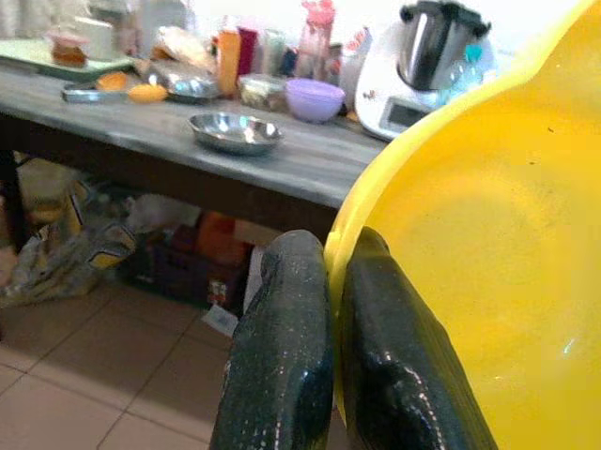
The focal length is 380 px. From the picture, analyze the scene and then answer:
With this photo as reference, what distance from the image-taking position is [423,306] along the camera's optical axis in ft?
0.220

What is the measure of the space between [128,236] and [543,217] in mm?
1181

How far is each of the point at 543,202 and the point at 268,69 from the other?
3.634ft

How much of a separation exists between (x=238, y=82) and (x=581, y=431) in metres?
0.926

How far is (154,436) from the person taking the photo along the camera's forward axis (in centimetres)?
88.2

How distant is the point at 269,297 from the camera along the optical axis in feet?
0.216

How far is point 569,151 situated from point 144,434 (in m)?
1.023

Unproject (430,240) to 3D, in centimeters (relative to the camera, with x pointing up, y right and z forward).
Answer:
(-0.7, 4.3, 12.6)

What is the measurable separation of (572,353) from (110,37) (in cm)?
109.5

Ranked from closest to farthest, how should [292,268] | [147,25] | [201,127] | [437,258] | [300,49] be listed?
[292,268] → [437,258] → [201,127] → [300,49] → [147,25]

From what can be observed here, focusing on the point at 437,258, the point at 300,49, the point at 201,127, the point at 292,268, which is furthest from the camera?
the point at 300,49

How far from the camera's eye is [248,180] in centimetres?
55.0

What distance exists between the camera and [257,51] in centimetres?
114.2

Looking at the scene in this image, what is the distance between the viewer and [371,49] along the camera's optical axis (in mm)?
929

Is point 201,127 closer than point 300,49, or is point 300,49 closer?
point 201,127

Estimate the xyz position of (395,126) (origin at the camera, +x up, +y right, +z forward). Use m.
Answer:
(0.214, 0.213, 0.861)

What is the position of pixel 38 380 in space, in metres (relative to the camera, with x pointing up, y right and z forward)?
(-0.399, -0.655, 0.946)

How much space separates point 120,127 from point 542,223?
0.620 m

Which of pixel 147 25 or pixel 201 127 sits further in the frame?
pixel 147 25

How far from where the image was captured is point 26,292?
1.116 metres

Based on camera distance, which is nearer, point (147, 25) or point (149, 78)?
point (149, 78)

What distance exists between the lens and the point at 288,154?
0.647 meters

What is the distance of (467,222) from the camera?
130 millimetres
